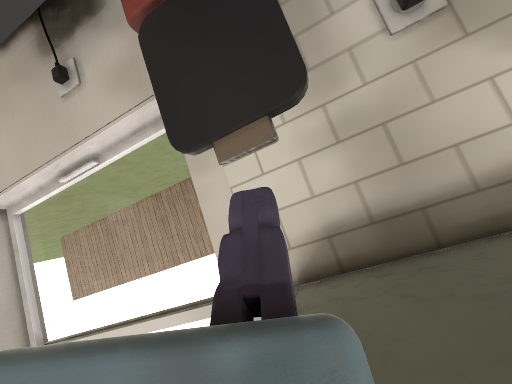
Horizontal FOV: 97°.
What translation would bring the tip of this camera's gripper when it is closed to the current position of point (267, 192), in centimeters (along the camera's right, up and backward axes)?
(0.7, 0.4, 1.0)

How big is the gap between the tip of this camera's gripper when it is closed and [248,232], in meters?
0.029

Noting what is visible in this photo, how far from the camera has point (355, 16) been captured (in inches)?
15.76

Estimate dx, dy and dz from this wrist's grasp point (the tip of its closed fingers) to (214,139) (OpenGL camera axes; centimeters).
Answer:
(-3.0, 4.5, -5.4)

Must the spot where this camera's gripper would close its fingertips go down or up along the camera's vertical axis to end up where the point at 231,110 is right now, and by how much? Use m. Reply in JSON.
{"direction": "up", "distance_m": 0.065}

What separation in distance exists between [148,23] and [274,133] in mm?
154

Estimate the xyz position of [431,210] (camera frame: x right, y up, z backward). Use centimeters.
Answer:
(27.4, -2.9, -35.4)

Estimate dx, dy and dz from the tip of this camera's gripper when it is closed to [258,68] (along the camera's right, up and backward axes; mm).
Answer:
(4, 93, -44)

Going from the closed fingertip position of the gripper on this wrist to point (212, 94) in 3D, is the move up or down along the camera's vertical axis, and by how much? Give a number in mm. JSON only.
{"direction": "up", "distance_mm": 79}

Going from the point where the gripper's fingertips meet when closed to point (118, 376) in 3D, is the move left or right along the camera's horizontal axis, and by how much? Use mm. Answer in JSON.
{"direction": "left", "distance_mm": 28}

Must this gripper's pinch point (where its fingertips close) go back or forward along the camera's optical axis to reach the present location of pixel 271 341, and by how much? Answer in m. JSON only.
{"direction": "back", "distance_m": 0.070}

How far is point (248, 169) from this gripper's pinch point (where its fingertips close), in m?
0.340

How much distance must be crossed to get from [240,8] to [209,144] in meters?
0.103

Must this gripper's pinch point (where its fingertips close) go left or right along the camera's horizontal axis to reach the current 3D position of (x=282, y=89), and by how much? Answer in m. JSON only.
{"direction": "right", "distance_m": 0.020}

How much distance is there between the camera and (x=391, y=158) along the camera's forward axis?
37.4cm

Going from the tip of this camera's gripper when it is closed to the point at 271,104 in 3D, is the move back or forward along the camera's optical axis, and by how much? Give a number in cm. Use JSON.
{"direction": "forward", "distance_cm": 4.0}

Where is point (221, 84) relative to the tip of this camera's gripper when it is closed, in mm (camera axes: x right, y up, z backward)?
(-24, 86, -53)

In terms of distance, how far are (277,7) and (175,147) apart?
0.413 ft

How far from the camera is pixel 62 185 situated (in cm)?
73.8

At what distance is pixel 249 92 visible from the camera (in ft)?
0.539
